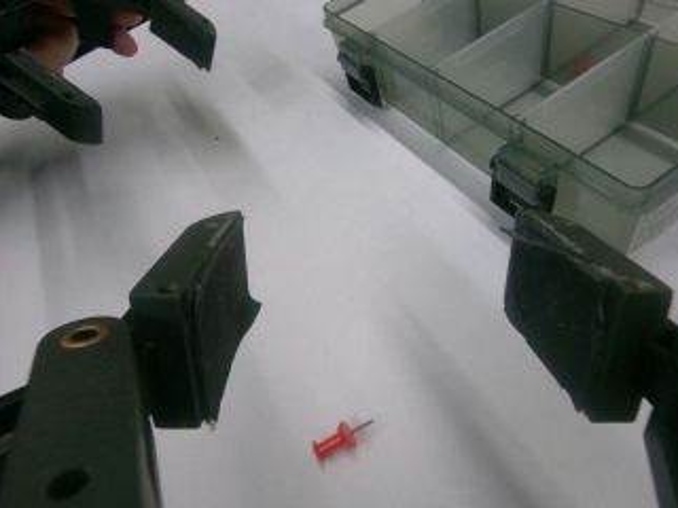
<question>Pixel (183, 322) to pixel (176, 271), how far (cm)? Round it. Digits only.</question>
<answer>1</answer>
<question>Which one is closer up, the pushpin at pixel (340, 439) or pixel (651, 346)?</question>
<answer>pixel (651, 346)</answer>
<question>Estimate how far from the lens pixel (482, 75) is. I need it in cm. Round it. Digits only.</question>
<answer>20</answer>
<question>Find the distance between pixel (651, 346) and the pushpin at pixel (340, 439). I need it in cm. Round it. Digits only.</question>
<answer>10</answer>
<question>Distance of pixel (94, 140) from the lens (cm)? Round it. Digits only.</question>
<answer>20</answer>
